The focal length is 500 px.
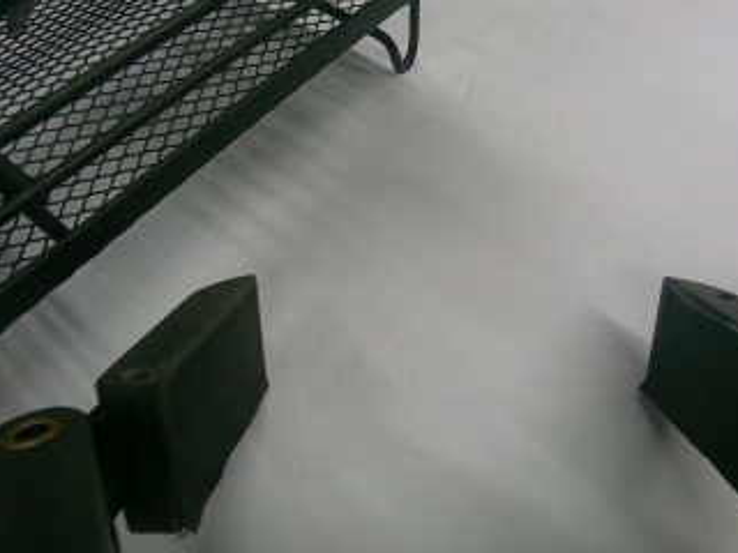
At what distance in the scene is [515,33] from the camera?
15.2 cm

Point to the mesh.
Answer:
[63, 139]

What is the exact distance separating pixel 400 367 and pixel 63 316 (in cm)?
7.7

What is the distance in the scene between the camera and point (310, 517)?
93 millimetres

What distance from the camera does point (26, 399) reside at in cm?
10.9

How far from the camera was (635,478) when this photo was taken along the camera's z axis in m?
0.090

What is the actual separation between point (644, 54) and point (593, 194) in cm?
5.8

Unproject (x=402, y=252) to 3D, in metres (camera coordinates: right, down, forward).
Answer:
(0.008, -0.006, 0.118)

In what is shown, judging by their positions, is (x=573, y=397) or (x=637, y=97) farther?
(x=637, y=97)

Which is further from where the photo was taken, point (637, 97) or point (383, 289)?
point (637, 97)

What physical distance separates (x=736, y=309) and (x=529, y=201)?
0.192ft

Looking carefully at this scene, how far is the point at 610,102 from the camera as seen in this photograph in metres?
0.135

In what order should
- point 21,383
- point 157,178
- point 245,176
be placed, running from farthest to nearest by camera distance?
1. point 245,176
2. point 21,383
3. point 157,178

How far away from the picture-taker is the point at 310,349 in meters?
0.108

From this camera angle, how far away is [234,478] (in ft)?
0.319

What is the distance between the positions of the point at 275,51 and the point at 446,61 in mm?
53

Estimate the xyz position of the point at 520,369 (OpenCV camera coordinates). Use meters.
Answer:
(0.031, 0.019, 0.102)

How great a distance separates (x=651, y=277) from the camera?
0.356 feet
